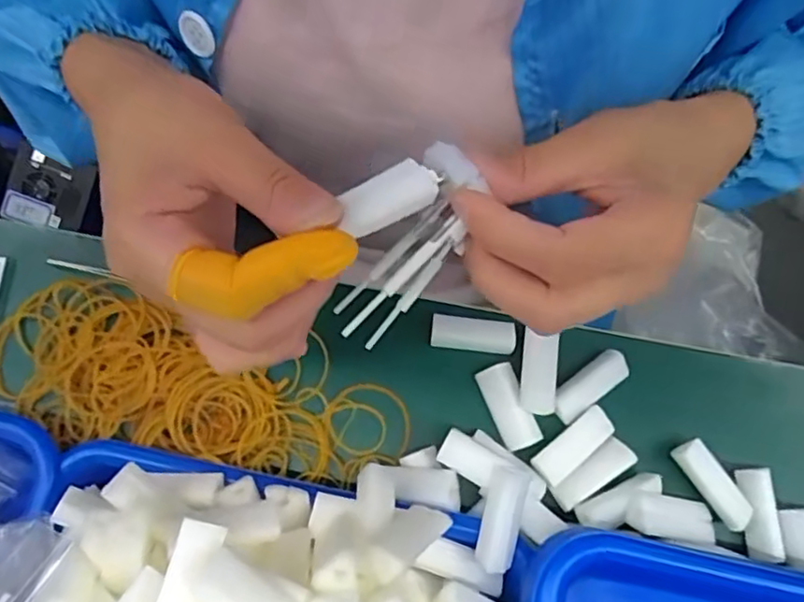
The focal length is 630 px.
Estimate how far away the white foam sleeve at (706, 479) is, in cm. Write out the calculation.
Edge pixels: (682, 443), (746, 525)
Physical size ≈ 5.4 cm
Apparent size = √((746 - 682)² + (525 - 443)²) = 104 px
Depth = focal length × physical size / apparent size = 630 × 5.4 / 104 = 32.7 cm
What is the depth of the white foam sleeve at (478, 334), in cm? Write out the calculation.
Edge pixels: (430, 330), (516, 340)
Physical size ≈ 4.8 cm
Apparent size = √((516 - 430)² + (340 - 330)²) = 87 px
Depth = focal length × physical size / apparent size = 630 × 4.8 / 87 = 34.8 cm
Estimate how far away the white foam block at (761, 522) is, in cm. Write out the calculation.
Edge pixels: (751, 468), (767, 561)
Physical size ≈ 4.9 cm
Apparent size = √((767 - 751)² + (561 - 468)²) = 94 px
Depth = focal length × physical size / apparent size = 630 × 4.9 / 94 = 32.8 cm
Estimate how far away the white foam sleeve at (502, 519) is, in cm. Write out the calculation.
Edge pixels: (512, 466), (489, 573)
Physical size ≈ 5.1 cm
Apparent size = √((512 - 489)² + (573 - 466)²) = 109 px
Depth = focal length × physical size / apparent size = 630 × 5.1 / 109 = 29.5 cm
